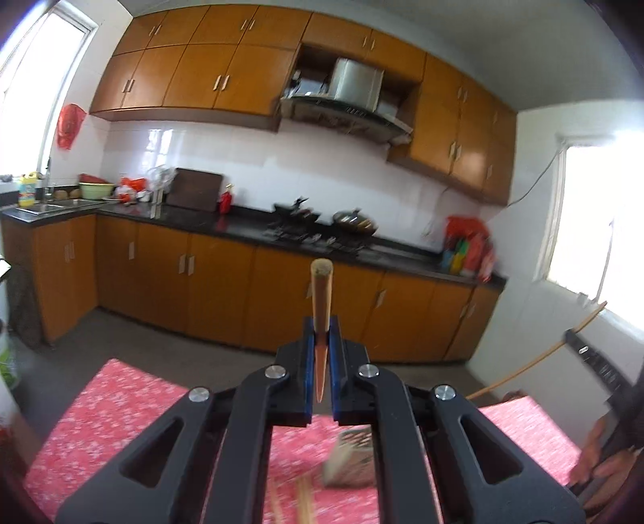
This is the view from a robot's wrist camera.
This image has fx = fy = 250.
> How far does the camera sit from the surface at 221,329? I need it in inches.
54.6
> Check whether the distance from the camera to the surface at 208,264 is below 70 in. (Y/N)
Y.
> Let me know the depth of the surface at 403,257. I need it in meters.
1.797
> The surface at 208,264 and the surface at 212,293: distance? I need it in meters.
0.173
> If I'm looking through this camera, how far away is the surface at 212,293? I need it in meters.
1.314
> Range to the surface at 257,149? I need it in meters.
1.648
